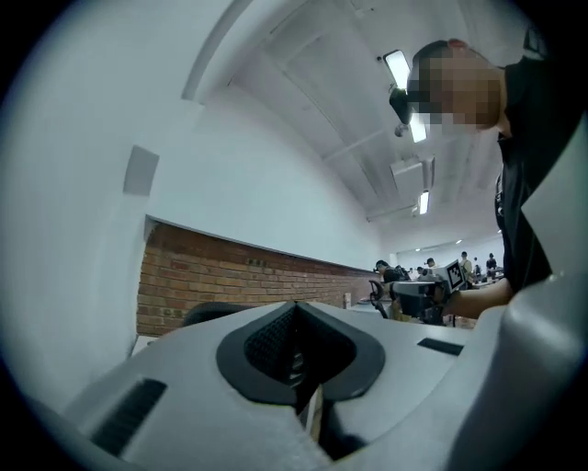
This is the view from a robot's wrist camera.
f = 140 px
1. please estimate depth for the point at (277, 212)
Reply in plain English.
I'd estimate 124 cm.
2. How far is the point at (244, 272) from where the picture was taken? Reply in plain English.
It's 101 cm away.
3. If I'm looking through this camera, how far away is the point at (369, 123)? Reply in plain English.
153 cm.
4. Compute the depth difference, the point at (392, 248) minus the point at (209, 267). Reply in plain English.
Around 312 cm deeper.
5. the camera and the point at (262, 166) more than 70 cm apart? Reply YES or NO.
YES
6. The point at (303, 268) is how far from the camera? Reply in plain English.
Approximately 150 cm.
